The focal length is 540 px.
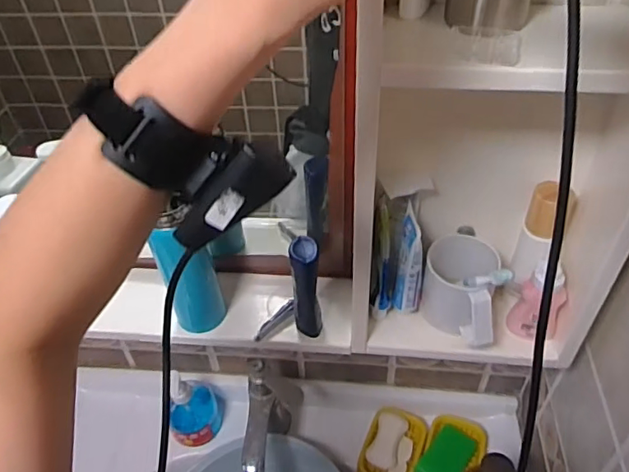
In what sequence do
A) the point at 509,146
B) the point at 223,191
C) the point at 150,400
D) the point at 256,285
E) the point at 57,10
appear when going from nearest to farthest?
the point at 223,191, the point at 509,146, the point at 256,285, the point at 150,400, the point at 57,10

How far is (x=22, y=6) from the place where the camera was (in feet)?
7.924

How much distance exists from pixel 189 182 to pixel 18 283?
0.093m

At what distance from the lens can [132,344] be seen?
3.097ft

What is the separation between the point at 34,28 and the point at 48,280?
2.690 m

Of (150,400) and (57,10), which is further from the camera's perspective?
(57,10)

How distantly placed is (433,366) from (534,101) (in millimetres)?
474

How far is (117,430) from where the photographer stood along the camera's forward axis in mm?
907

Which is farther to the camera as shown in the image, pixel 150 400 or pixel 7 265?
pixel 150 400

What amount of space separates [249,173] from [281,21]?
0.242 feet

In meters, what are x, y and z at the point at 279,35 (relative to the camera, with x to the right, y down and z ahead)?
(-0.016, -0.091, 0.246)

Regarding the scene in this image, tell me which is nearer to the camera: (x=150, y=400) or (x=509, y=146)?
(x=509, y=146)

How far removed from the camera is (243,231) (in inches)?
30.91

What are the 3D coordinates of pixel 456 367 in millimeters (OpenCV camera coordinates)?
(233, 216, 887)

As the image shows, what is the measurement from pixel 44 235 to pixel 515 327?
21.34 inches

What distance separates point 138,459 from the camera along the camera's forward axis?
0.906 metres

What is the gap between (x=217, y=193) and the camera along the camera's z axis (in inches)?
10.96

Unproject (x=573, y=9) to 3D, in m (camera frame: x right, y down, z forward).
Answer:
(0.113, -0.099, 0.235)

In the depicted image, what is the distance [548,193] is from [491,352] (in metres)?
0.220

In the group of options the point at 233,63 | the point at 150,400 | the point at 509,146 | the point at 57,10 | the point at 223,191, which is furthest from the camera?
the point at 57,10

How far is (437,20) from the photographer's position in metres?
0.452

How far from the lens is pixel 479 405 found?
92.9 cm

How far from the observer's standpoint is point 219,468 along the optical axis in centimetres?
89.8
